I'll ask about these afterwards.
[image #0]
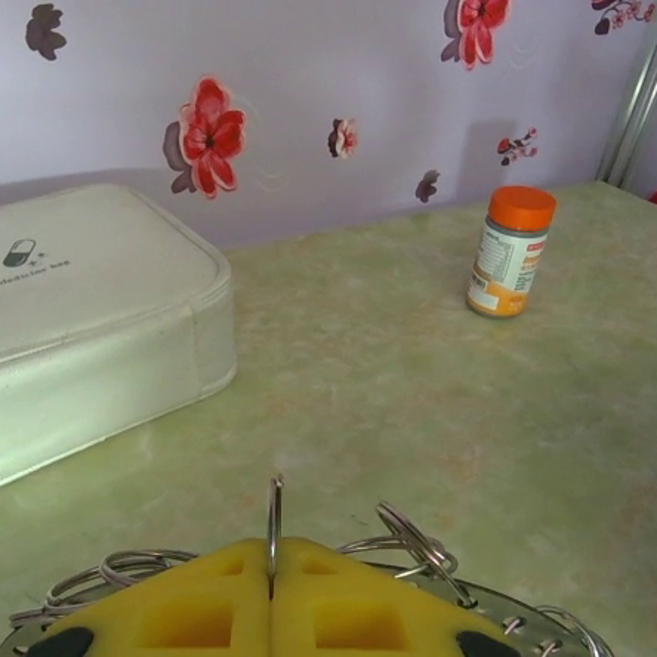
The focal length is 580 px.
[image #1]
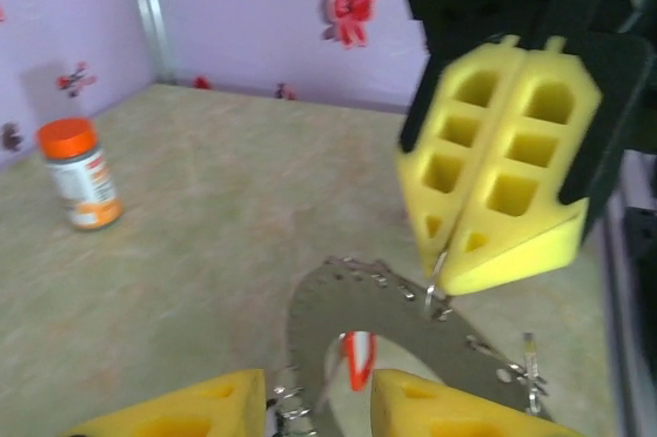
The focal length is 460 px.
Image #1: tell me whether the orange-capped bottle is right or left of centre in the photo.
left
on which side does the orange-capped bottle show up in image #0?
right
